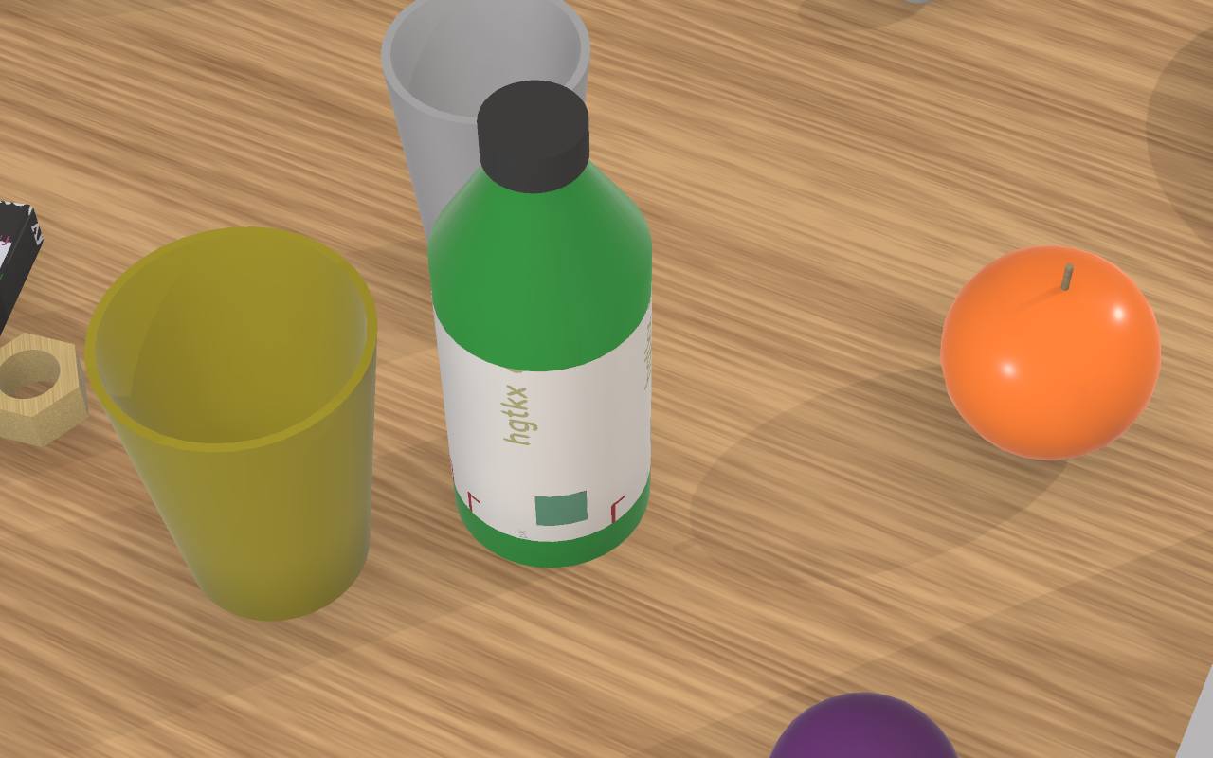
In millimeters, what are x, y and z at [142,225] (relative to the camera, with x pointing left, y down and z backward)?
(168, -56, -792)

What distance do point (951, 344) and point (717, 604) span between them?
11.2cm

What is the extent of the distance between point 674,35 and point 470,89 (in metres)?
0.137

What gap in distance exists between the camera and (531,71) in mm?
732

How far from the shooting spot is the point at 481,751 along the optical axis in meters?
0.658

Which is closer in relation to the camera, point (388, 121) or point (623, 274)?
point (623, 274)

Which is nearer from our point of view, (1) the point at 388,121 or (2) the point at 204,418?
(2) the point at 204,418

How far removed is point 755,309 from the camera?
0.764 m

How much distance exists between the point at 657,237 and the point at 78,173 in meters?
0.216

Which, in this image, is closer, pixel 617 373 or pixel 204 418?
pixel 617 373

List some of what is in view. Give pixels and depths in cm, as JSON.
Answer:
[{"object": "bottle", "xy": [544, 336], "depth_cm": 60.7}]

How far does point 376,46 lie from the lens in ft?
2.784

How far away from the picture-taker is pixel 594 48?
847mm

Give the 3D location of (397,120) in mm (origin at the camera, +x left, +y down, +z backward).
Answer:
(67, -82, -699)

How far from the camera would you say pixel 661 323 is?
761 millimetres

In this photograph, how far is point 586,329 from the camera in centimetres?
60.9

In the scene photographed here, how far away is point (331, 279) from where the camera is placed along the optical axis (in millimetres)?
645

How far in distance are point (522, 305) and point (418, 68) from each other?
146 mm
